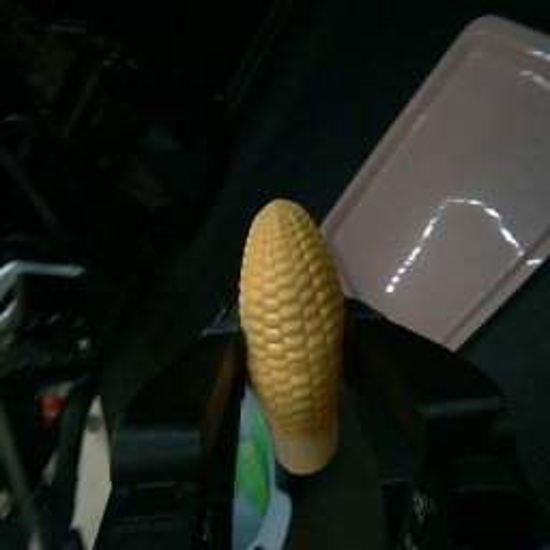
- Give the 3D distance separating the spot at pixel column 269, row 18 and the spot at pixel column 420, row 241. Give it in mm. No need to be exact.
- 372 millimeters
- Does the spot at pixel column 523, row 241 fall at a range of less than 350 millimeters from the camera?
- Yes
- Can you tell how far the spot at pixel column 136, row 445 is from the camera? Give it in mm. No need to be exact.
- 71 millimeters
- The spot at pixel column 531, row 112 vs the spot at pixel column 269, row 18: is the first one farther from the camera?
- No
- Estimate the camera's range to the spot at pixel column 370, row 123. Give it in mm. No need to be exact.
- 354 millimeters
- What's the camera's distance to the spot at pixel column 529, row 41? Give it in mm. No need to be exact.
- 273 millimeters
